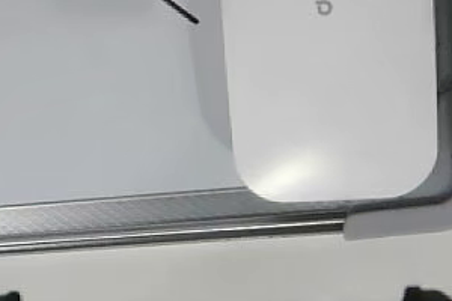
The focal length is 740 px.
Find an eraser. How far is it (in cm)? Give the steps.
Location: (332, 18)
Edge pixels: (221, 28), (434, 21)
Apparent size = √((434 - 221)² + (28 - 21)²) = 213 px
Actual size ≈ 6.1 cm
Depth = focal length · actual size / apparent size = 740 · 6.1 / 213 = 21.2 cm
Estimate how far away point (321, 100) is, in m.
0.219
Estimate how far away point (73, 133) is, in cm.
26.6
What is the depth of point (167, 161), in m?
0.262
